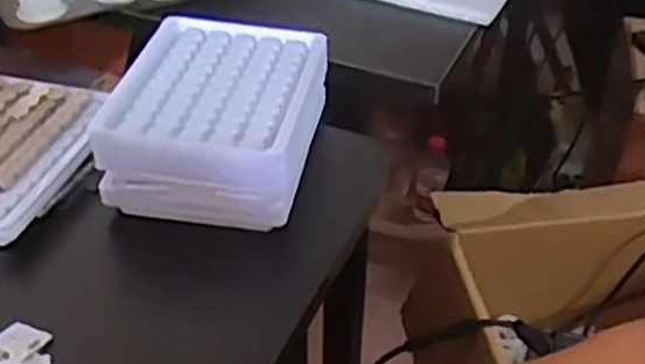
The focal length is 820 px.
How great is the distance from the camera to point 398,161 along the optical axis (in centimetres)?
159.7

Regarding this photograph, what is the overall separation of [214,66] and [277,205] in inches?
3.96

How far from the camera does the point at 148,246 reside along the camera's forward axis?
459mm

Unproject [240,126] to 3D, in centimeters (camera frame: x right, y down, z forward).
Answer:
(-4.1, -2.7, 42.9)

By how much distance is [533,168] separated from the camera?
4.914 feet

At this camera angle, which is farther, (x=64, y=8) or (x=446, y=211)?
(x=446, y=211)

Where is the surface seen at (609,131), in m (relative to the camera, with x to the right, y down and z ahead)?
(0.524, -0.092, 1.460)

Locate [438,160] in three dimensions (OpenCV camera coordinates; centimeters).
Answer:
(22.3, -4.0, 156.2)

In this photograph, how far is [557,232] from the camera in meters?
0.712

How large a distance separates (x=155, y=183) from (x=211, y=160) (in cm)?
3.6

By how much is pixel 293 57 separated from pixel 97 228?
146 mm

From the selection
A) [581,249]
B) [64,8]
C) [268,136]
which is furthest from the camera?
[581,249]

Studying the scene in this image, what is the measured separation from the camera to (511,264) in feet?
2.420

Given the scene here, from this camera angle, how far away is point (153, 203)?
17.32 inches

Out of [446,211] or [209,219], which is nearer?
[209,219]

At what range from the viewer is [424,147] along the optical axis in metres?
1.558

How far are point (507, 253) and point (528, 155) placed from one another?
2.584 ft

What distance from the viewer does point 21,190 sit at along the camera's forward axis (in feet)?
1.457

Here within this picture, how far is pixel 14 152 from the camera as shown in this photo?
0.466m

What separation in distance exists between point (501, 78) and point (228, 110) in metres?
0.961

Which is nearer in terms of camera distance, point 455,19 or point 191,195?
point 191,195

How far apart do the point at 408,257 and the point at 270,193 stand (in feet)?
3.740

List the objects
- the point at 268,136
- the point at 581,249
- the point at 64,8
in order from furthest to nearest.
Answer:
the point at 581,249 → the point at 64,8 → the point at 268,136
